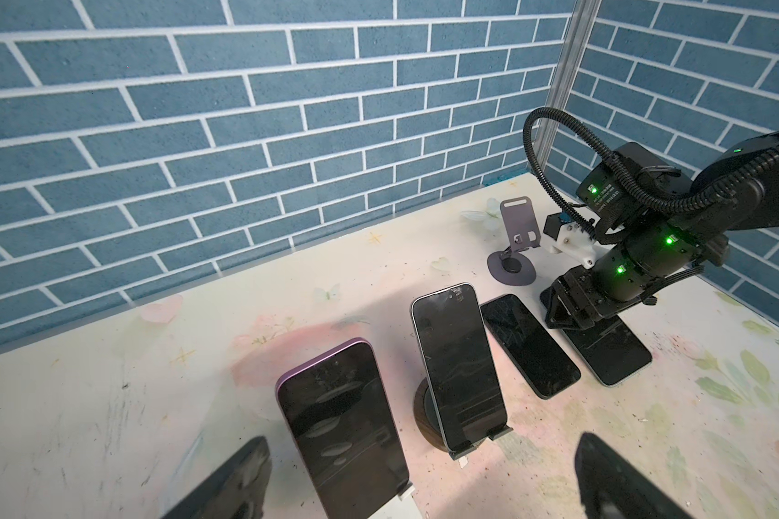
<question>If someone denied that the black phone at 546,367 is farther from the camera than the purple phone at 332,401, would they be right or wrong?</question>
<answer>wrong</answer>
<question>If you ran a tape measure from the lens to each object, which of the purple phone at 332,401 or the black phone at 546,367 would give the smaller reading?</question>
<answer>the purple phone</answer>
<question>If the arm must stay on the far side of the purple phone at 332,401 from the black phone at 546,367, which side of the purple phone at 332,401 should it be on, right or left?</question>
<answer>left</answer>
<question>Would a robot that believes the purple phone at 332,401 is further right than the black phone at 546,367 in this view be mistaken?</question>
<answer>yes</answer>
